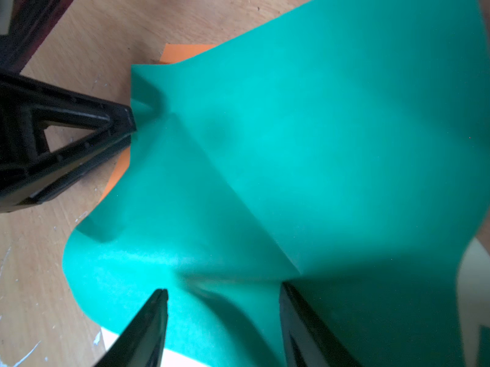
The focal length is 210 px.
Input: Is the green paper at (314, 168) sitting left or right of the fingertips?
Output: right
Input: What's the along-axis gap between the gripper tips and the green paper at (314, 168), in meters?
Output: 0.031
